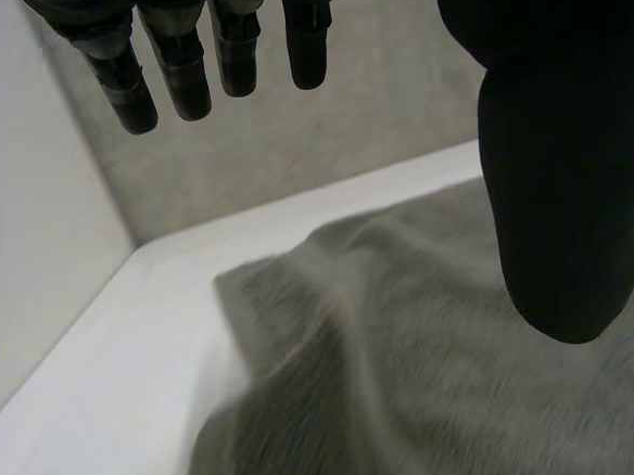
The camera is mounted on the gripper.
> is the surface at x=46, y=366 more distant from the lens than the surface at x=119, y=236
no
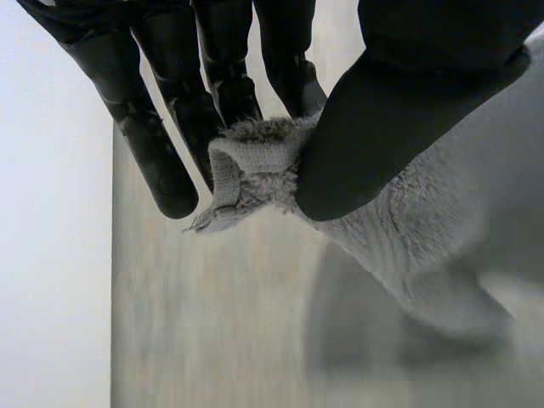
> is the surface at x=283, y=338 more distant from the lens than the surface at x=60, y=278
yes
